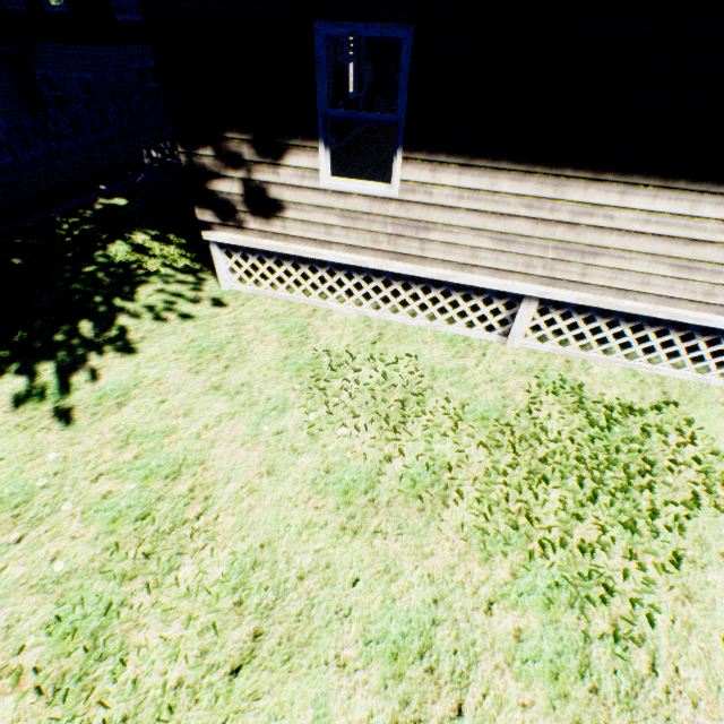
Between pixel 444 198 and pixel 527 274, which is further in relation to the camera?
pixel 527 274

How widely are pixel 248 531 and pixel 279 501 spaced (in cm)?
39

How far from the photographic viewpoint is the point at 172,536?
339cm

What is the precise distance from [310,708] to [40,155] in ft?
50.5

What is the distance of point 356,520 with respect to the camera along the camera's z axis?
355 centimetres

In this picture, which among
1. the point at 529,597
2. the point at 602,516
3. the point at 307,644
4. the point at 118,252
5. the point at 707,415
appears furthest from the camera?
the point at 118,252

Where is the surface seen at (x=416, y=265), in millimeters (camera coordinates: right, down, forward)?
(776, -1368, 5121)

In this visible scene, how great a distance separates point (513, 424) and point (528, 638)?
7.09ft

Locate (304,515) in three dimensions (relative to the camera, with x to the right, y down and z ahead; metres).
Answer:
(-0.56, 1.52, 3.58)

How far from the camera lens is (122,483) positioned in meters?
3.76

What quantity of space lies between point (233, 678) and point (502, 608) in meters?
2.19

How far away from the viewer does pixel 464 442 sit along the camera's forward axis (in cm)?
426

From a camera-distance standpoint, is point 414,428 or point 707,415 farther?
point 707,415

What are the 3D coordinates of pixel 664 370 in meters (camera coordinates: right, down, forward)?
(4.32, 0.12, 5.17)

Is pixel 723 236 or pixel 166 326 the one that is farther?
pixel 166 326

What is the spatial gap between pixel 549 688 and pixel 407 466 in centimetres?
201

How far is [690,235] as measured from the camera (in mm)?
3980

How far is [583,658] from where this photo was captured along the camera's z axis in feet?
9.28

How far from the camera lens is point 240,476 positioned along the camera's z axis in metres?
3.86

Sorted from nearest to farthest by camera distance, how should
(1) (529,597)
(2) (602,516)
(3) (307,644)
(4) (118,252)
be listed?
(3) (307,644) < (1) (529,597) < (2) (602,516) < (4) (118,252)

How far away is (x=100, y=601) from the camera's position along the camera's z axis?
3.00m

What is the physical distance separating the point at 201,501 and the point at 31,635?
4.80 feet

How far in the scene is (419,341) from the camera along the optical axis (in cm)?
561
